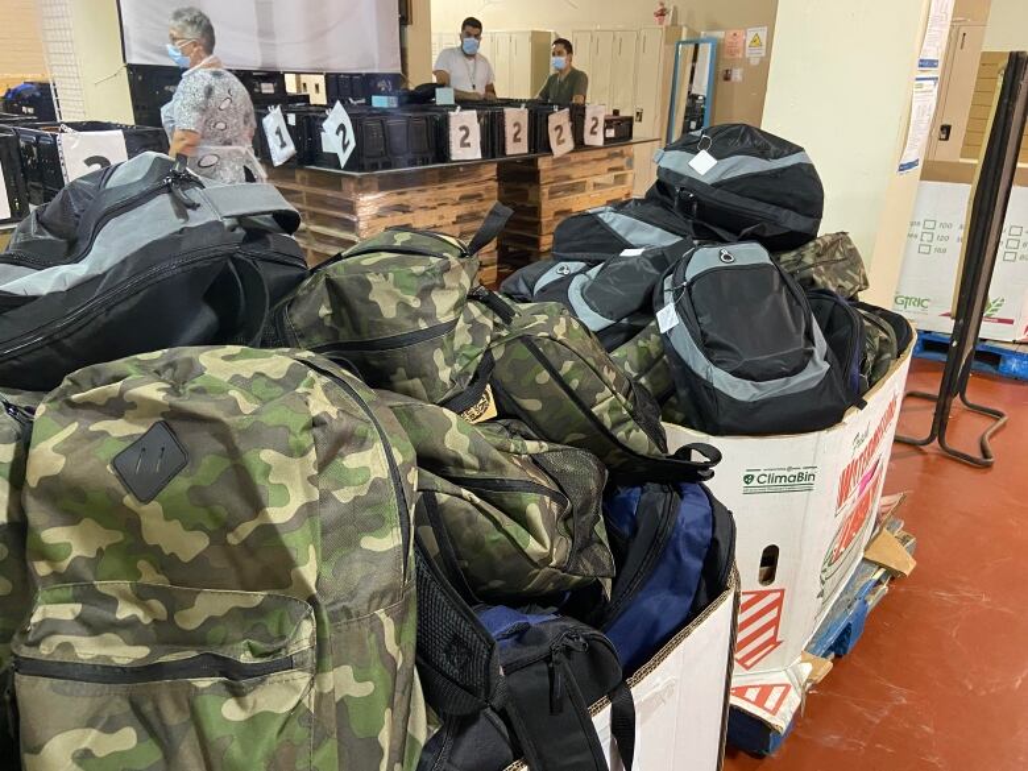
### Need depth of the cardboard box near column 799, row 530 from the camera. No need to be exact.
2.7 metres from the camera.

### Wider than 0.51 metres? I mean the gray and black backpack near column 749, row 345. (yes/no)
No.

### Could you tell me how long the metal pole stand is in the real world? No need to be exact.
Roughly 1.4 metres.

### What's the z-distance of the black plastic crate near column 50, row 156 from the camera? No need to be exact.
Close to 3.8 metres.

